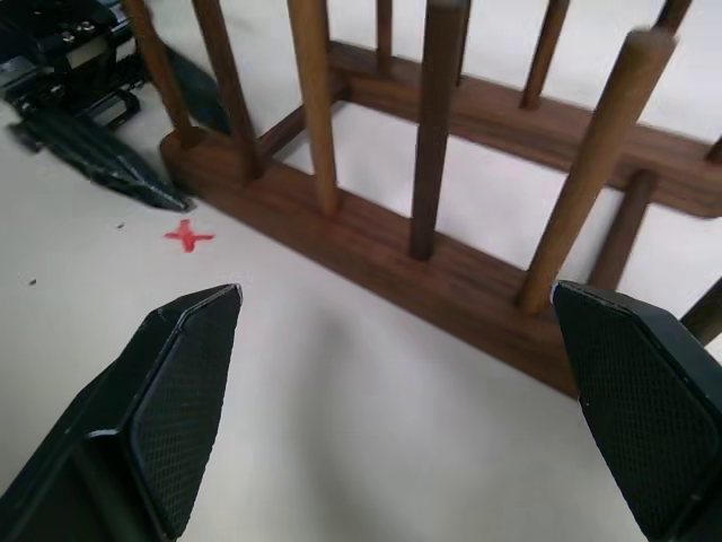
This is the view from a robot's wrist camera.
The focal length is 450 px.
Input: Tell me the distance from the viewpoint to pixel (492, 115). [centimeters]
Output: 19.8 centimeters.
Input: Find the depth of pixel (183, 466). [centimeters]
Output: The depth is 7.0 centimeters.
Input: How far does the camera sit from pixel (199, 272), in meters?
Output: It's roughly 0.169 meters from the lens.
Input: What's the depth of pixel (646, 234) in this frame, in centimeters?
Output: Pixel (646, 234) sits about 16.7 centimeters away.
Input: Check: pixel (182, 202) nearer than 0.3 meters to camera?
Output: Yes
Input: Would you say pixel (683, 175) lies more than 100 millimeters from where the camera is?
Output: Yes
